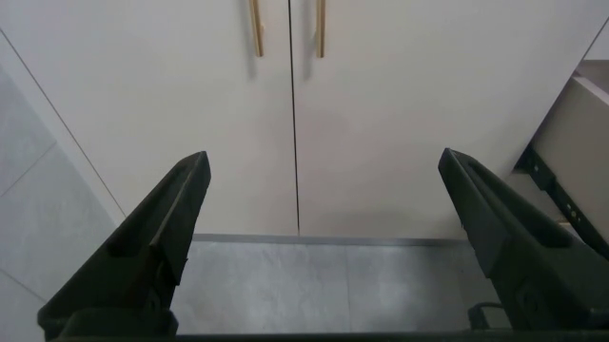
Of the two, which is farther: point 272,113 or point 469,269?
point 469,269

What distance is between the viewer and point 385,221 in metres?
0.665

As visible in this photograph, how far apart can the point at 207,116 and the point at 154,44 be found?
125 millimetres

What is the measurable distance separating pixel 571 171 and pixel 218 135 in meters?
0.580

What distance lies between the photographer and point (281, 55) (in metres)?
0.426

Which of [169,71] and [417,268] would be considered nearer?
[169,71]

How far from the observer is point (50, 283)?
55.4 cm

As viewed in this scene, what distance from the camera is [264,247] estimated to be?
0.816m

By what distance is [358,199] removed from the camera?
62.0 centimetres

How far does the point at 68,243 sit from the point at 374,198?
591 mm

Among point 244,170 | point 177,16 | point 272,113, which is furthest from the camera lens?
point 244,170

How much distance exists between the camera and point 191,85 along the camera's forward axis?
466 mm

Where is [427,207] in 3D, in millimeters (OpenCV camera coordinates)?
(252, 69, 628)

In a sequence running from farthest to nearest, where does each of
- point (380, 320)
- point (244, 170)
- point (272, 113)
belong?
point (380, 320) > point (244, 170) > point (272, 113)

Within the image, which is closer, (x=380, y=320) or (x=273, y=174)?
(x=273, y=174)

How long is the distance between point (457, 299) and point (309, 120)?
57.1 cm

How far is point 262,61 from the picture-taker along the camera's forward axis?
0.433 meters

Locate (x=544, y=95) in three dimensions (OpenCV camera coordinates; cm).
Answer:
(35.0, -11.2, 44.8)

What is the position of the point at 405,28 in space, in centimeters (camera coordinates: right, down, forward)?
(13.0, -18.2, 39.4)

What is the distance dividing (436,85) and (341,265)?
0.500m

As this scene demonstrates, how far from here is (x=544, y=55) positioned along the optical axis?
408 millimetres

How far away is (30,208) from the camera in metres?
0.513

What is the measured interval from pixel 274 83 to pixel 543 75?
1.226ft
